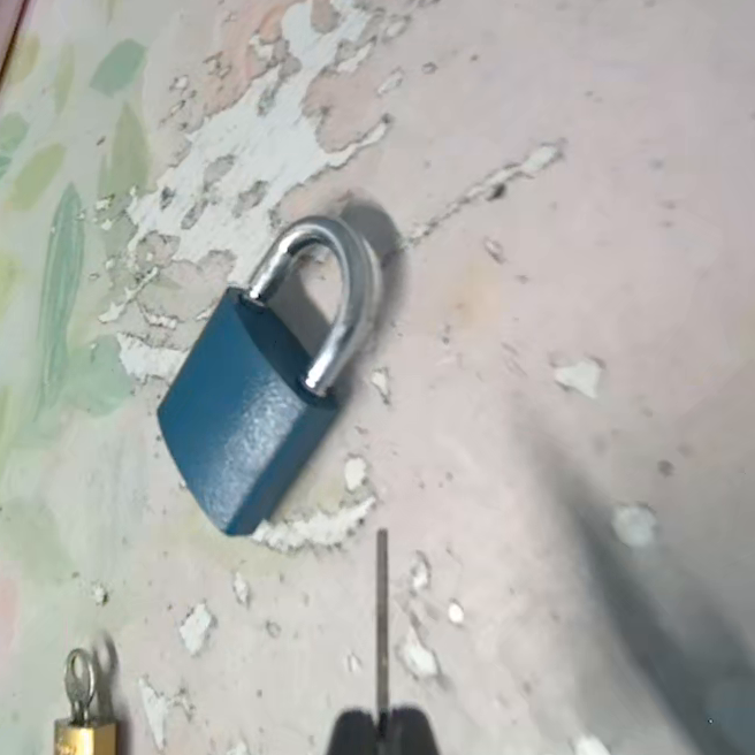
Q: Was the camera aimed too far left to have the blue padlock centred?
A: no
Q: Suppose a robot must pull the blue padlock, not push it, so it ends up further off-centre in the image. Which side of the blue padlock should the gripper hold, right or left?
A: left
